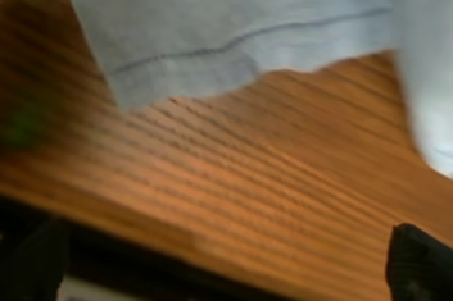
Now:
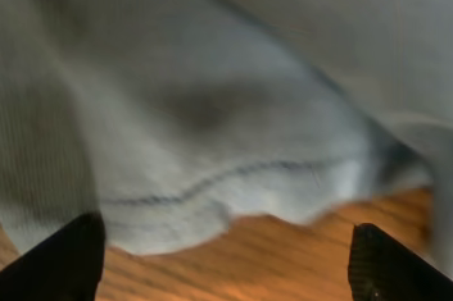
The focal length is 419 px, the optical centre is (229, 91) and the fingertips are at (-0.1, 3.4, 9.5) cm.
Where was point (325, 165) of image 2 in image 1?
[325, 24]
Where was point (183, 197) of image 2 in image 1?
[224, 48]
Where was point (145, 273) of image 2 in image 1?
[200, 124]
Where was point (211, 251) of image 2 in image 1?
[246, 106]
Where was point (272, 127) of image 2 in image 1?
out of view
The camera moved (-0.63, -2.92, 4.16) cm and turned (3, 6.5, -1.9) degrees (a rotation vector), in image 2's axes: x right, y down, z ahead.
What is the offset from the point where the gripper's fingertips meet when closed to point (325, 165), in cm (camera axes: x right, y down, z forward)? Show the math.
Same point in image 1: (325, 24)
Lens distortion: small
Without the rotation = (325, 24) rotated by (-3, -6.5, 1.9) degrees = (277, 50)
Parallax in y = 50 - 165 = -115 px
Pixels from centre = 50 - 91 = -41 px
Depth = (focal length · move down - pixels from centre · move ahead) / parallax = (419 · (-2.92) - (-41) · 4.16) / (-115) = (-1223.48 - (-170.56)) / (-115) = -1052.92 / (-115) = 9.2 cm
Right of the camera = (x - centre x) · depth / focal length = (325 - 229) · 9.2 / 419 = 2.1 cm
Down from the camera = (y - centre y) · depth / focal length = (165 - 91) · 9.2 / 419 = 1.6 cm
Offset = (right, down, depth) - fingertips = (2.1, 1.6, 9.2) - (-0.1, 3.4, 9.5) = (2.2, -1.8, -0.3) cm
Between the fingers? maybe
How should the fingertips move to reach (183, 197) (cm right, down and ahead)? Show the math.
Same point in image 1: (224, 48)
Lens distortion: small
Without the rotation = (224, 48) rotated by (-3, -6.5, 1.9) degrees = (177, 69)
Parallax in y = 69 - 197 = -128 px
Pixels from centre = 69 - 91 = -22 px
Depth = (focal length · move down - pixels from centre · move ahead) / parallax = (419 · (-2.92) - (-22) · 4.16) / (-128) = (-1223.48 - (-91.52)) / (-128) = -1131.96 / (-128) = 8.8 cm
Right of the camera = (x - centre x) · depth / focal length = (183 - 229) · 8.8 / 419 = -1.0 cm
Down from the camera = (y - centre y) · depth / focal length = (197 - 91) · 8.8 / 419 = 2.2 cm
Offset = (right, down, depth) - fingertips = (-1.0, 2.2, 8.8) - (-0.1, 3.4, 9.5) = (-0.9, -1.2, -0.7) cm
Between the fingers? maybe
